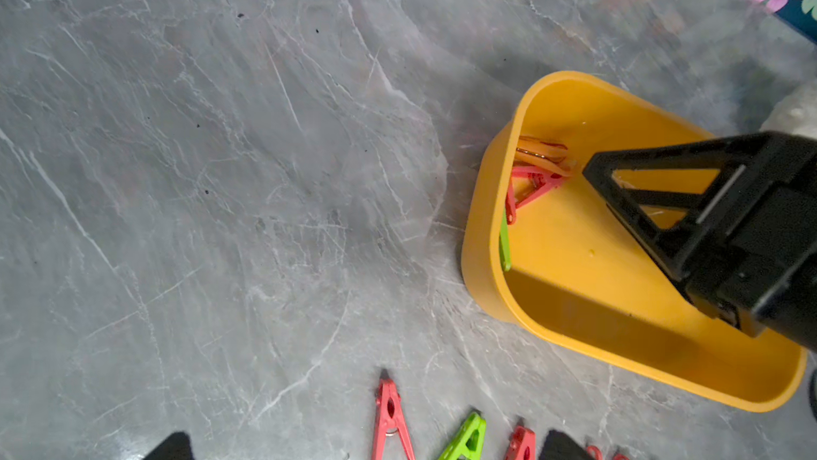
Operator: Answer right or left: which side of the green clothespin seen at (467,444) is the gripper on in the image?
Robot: Left.
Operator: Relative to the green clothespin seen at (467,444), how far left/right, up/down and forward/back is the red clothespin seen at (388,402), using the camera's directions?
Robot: Left: 5.6 cm, up: 3.3 cm, back: 1.3 cm.
